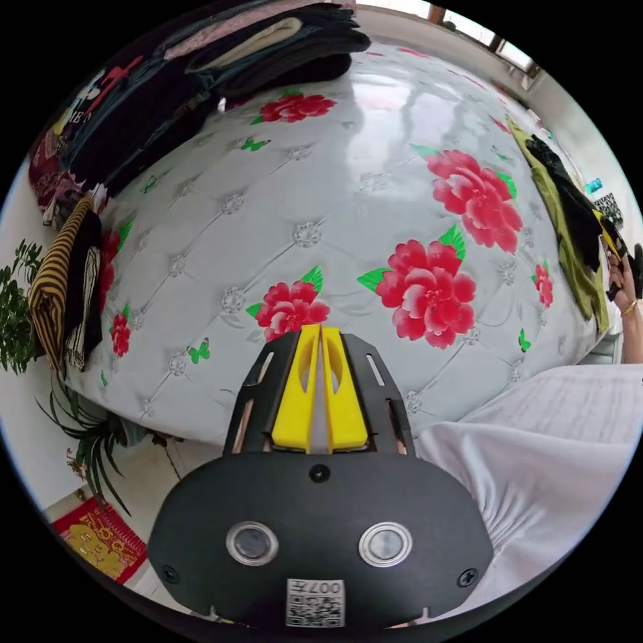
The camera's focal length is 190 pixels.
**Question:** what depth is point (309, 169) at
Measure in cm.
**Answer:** 18

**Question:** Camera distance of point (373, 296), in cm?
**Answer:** 18

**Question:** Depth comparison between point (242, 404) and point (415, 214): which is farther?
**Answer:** point (415, 214)

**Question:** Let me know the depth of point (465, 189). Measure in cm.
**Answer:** 17

